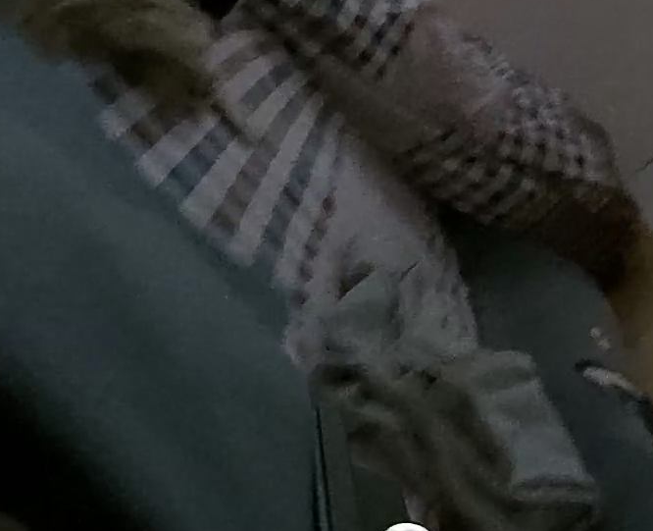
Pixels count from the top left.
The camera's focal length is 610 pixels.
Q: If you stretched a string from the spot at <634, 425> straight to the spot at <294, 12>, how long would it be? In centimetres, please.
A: 81.0 cm.
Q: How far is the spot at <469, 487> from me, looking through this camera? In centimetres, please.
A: 45.8 cm.
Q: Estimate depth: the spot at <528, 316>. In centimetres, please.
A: 94.7 cm.
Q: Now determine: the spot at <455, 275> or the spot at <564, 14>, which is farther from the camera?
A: The spot at <564, 14>.
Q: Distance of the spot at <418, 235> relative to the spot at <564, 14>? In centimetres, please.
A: 86.0 cm.
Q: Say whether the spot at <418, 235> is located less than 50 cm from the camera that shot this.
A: No.
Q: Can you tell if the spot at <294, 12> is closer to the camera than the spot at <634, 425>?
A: No.
